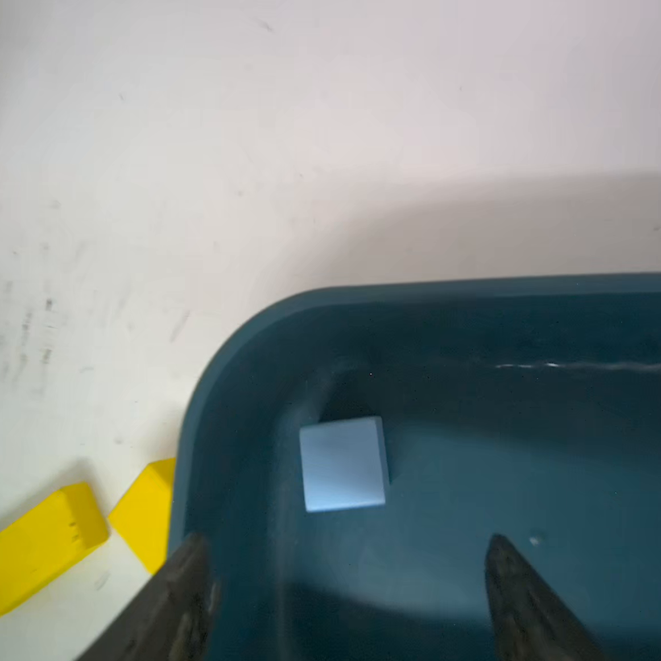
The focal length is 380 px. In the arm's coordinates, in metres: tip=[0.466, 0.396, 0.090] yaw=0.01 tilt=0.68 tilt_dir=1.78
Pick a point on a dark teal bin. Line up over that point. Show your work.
Dark teal bin: at (653, 425)
Going straight down, the gripper lands at: (372, 515)
Offset right in the image ≈ 0.113 m
Offset up in the image ≈ 0.031 m
Image right, in the arm's axes = (cos(yaw), sin(yaw)) = (cos(0.01), sin(0.01)) = (1.000, 0.010)
Image up, in the arm's axes = (-sin(yaw), cos(yaw)) = (-0.010, 1.000)
Move = offset right * image right + offset up * image up = 0.113 * (1.000, 0.010) + 0.031 * (-0.010, 1.000) = (0.113, 0.032) m
New position = tip + move = (0.466, 0.396) + (0.113, 0.032) = (0.579, 0.428) m
Length of the move = sqrt(0.113^2 + 0.032^2) = 0.117 m
Lined up to begin with (within 0.02 m)? 0.117 >= 0.02, so no
